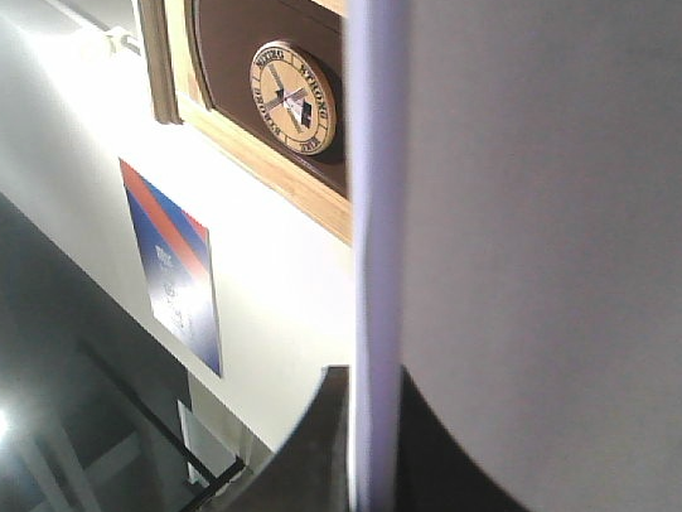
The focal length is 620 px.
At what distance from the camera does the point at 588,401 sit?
42.0 centimetres

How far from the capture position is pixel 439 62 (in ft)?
1.129

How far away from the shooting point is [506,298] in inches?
16.33

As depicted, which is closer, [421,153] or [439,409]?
[439,409]

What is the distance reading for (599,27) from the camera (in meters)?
0.315

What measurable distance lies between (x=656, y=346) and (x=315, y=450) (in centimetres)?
35.1

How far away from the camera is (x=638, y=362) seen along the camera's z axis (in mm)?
385

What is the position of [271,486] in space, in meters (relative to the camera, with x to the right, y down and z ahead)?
(-0.008, 0.028, 0.077)

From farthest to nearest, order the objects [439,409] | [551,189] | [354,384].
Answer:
[551,189]
[439,409]
[354,384]

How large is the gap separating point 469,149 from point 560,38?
0.256 feet

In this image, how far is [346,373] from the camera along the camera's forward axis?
0.377ft

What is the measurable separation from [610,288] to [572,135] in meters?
0.098

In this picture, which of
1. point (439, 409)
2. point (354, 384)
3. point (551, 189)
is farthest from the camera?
point (551, 189)

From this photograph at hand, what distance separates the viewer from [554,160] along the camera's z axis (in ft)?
1.146

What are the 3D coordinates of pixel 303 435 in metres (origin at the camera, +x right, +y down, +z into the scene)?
(-0.005, 0.026, 0.089)

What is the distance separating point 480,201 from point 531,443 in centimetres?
20.4

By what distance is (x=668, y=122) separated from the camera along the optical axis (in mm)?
311

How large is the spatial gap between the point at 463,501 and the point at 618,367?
362mm

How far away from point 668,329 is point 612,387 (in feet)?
0.194

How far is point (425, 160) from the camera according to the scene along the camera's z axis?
0.386 meters

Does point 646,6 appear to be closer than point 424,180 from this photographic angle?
Yes

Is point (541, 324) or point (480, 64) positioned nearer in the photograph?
point (480, 64)

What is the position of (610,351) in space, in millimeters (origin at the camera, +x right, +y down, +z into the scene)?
(171, 60, 390)
